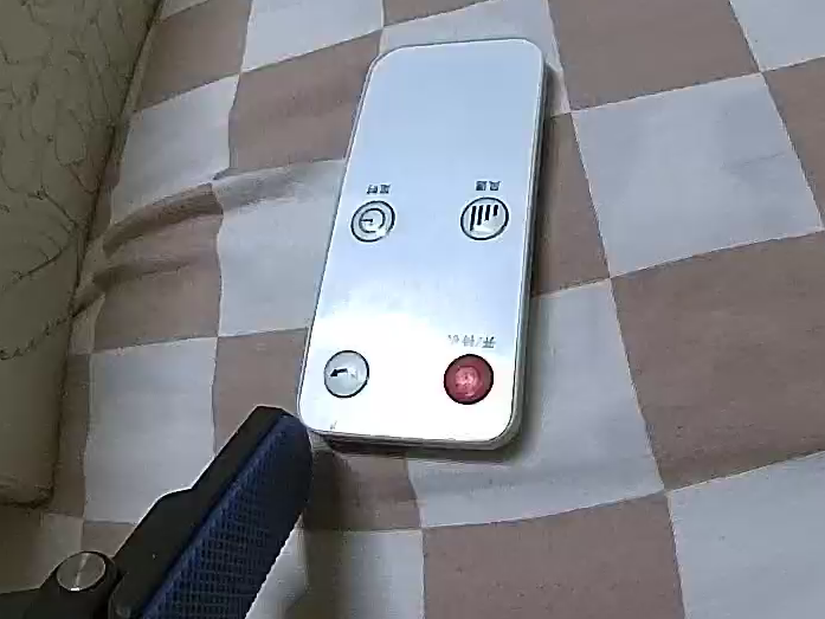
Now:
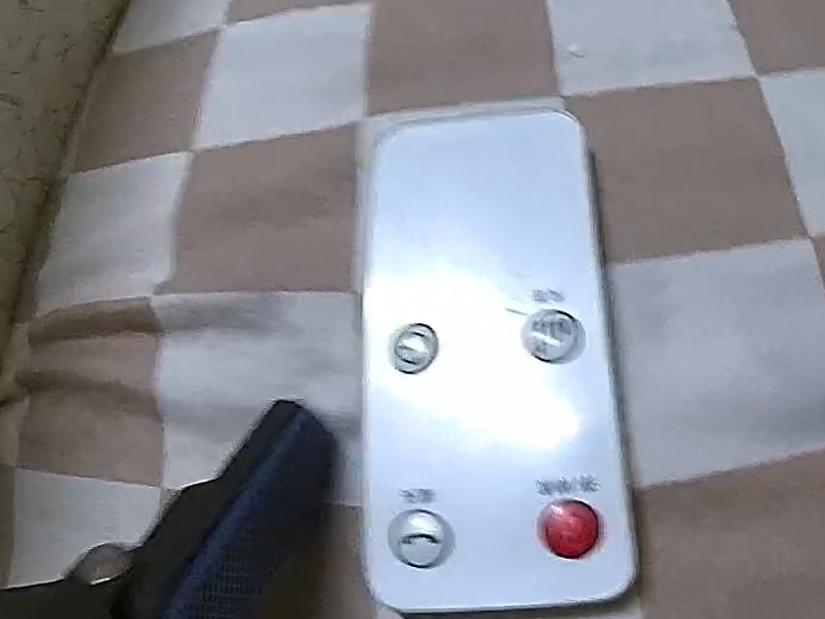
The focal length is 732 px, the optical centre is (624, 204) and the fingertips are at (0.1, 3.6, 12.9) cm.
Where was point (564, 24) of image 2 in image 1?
out of view
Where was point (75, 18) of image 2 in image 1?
out of view
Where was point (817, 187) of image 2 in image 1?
[765, 33]
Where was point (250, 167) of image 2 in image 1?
[290, 76]
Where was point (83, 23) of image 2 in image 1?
out of view
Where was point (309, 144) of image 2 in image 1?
[338, 52]
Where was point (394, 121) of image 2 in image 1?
[402, 33]
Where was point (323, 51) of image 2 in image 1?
out of view
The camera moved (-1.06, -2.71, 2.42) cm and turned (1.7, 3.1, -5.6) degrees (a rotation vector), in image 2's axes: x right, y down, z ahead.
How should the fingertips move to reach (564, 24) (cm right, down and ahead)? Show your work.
Same point in image 1: out of view, so can't triangulate
Estimated depth ≈ 15.9 cm
Right of the camera = (x - centre x) * depth / focal length = (564 - 624) * 15.9 / 732 = -1.3 cm
Down from the camera = (y - centre y) * depth / focal length = (24 - 204) * 15.9 / 732 = -3.9 cm
From the fingertips = (right, down, depth) - fingertips = (-1.3, -3.9, 15.9) - (0.1, 3.6, 12.9) = (-1.4, -7.5, 3.0) cm
Between the fingers? no
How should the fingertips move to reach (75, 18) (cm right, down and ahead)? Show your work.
Same point in image 1: out of view, so can't triangulate
Estimated depth ≈ 15.1 cm
Right of the camera ≈ -14.8 cm
Down from the camera ≈ -5.0 cm
From the fingertips = (right, down, depth) - fingertips = (-14.8, -5.0, 15.1) - (0.1, 3.6, 12.9) = (-14.9, -8.6, 2.2) cm
Between the fingers? no
